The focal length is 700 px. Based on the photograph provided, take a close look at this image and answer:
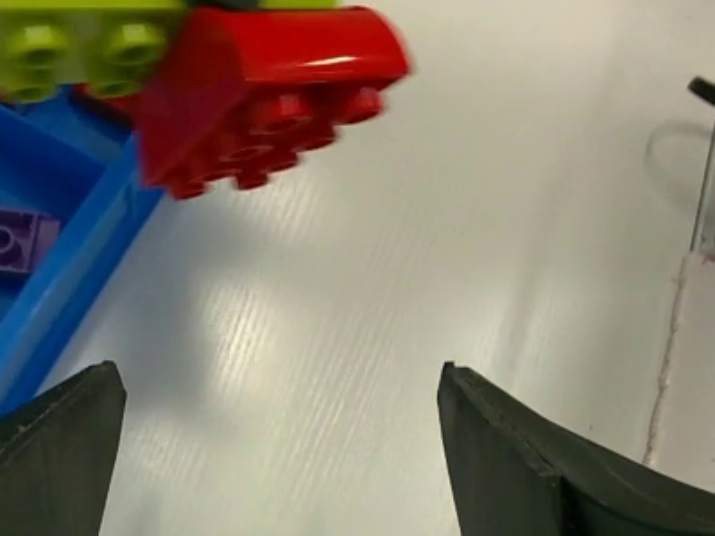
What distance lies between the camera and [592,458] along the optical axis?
95 millimetres

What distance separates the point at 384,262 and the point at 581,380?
0.422 ft

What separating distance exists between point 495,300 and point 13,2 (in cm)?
33.3

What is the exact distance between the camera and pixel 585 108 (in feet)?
1.52

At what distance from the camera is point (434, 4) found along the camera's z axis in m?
0.46

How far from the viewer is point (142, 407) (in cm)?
33.6

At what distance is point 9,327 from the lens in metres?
0.25

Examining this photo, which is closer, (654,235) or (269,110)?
(269,110)

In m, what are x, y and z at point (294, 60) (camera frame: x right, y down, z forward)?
(-0.010, -0.031, 0.107)

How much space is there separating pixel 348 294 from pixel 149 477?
0.14 metres

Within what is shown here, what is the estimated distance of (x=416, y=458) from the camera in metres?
0.36

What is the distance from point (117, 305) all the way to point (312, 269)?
10.4 centimetres

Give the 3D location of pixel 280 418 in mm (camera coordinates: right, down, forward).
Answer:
(-39, 76, 351)

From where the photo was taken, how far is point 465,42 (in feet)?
1.51

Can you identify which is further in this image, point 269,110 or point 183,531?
point 183,531

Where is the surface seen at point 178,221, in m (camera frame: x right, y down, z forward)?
(-0.096, -0.025, 0.373)

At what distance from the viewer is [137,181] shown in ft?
1.06

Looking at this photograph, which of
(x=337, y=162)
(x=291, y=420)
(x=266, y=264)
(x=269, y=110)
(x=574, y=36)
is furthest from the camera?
(x=574, y=36)

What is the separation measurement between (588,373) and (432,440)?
0.10m

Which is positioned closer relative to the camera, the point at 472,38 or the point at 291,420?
the point at 291,420

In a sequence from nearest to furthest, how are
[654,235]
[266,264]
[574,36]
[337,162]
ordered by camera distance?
[266,264] < [337,162] < [654,235] < [574,36]

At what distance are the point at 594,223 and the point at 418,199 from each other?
0.11 m

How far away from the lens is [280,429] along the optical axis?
13.76 inches
